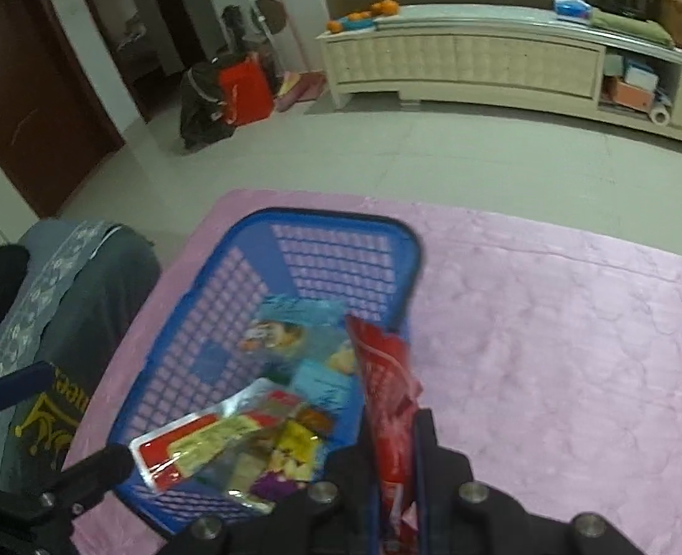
> Tell me the distance from the viewpoint to the pink cloth at pixel <643, 395>. Use cm. A rough figure will do. Number only. Write "skip" for anything that's not in the picture.
25
> Locate the basket and estimate the distance from the camera (cm). Write "skip" for anything that's not in the picture.
<194, 346>, 30 centimetres
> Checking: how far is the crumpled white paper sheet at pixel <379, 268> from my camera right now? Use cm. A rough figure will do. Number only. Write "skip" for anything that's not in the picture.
skip
